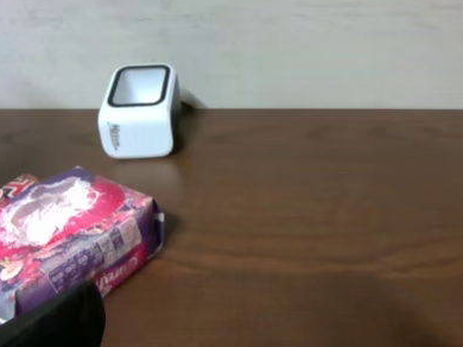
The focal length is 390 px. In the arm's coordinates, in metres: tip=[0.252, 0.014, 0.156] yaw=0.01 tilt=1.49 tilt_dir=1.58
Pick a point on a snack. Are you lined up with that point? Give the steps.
Snack: at (75, 231)
Spot straight below the gripper: below the picture
Offset right in the picture: about -0.159 m
Offset up in the picture: about 0.159 m
Picture right, in the arm's axes = (cos(yaw), sin(yaw)) = (cos(0.01), sin(0.01)) = (1.000, 0.010)
Picture up, in the arm's axes = (-sin(yaw), cos(yaw)) = (-0.010, 1.000)
Move = offset right * picture right + offset up * picture up = -0.159 * (1.000, 0.010) + 0.159 * (-0.010, 1.000) = (-0.161, 0.157) m
New position = tip + move = (0.252, 0.014) + (-0.161, 0.157) = (0.091, 0.171) m
Distance to move = sqrt((-0.161)^2 + 0.157^2) = 0.225 m
Lined up (within 0.02 m)? 0.225 >= 0.02, so no
